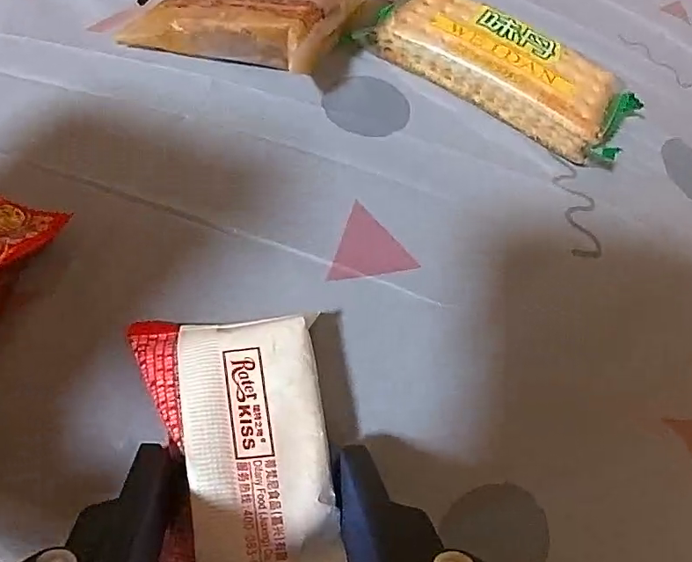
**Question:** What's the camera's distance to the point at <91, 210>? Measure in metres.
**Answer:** 0.145 m.

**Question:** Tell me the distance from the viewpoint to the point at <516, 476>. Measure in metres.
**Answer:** 0.125 m.

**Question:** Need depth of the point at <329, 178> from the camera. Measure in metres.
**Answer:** 0.161 m.

